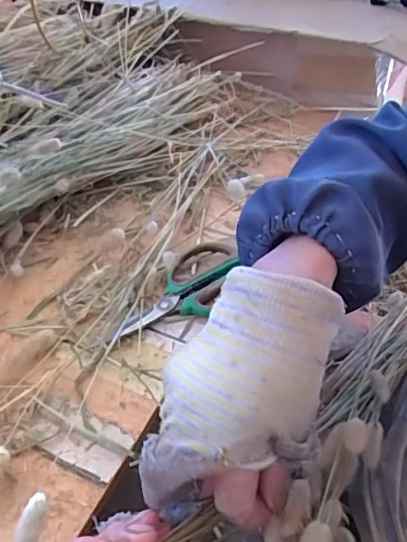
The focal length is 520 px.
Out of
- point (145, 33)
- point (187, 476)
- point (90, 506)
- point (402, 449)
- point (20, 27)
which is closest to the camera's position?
point (187, 476)

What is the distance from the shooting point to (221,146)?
0.639 metres

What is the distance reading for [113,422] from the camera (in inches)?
13.70

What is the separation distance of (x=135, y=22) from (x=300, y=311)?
2.172 ft

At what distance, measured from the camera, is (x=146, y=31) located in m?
0.776

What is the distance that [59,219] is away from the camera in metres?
0.519

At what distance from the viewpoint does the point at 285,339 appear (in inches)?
10.29

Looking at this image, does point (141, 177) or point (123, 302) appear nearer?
point (123, 302)

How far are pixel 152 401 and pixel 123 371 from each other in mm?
33

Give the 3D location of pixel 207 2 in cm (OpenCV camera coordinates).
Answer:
(0.9, -51.4, 97.9)

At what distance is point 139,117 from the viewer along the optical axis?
607mm

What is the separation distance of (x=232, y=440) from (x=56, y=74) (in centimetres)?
56.7

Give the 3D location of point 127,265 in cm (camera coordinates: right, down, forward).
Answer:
(-6.7, -0.5, 46.6)

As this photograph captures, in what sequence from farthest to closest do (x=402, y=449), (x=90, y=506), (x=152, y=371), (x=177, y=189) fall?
(x=177, y=189) → (x=152, y=371) → (x=402, y=449) → (x=90, y=506)

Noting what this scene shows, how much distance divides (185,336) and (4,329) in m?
0.139

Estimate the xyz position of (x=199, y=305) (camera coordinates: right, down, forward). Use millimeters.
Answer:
(-3, 28, 424)

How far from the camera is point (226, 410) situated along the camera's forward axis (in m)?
0.247

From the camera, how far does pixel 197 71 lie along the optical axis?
75.7 cm

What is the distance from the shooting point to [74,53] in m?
0.689

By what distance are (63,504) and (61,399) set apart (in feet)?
0.238

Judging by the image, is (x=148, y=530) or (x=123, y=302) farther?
(x=123, y=302)

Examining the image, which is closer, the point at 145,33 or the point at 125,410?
the point at 125,410

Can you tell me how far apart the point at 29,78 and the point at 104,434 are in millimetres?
470
